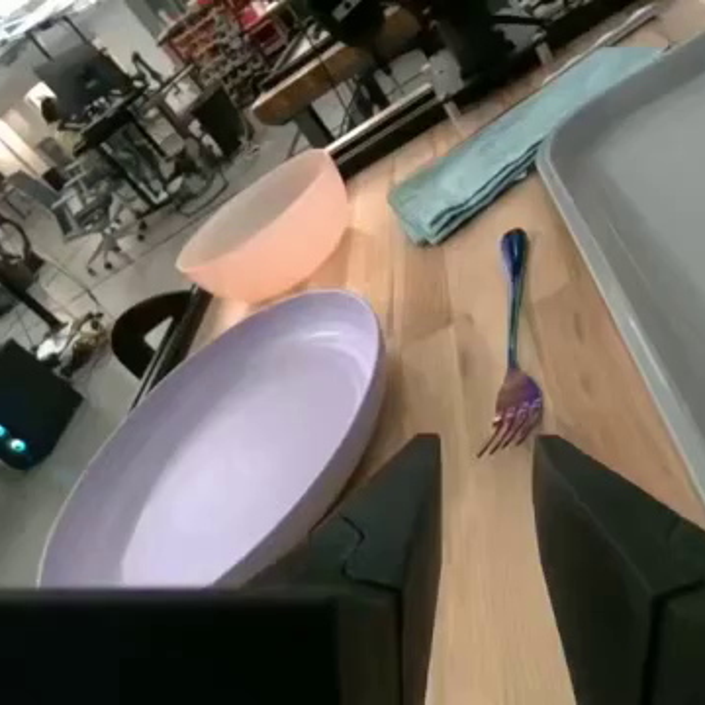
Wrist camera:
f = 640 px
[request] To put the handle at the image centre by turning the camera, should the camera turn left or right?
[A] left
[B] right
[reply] [B] right
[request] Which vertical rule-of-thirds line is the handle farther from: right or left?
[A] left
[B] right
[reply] [A] left
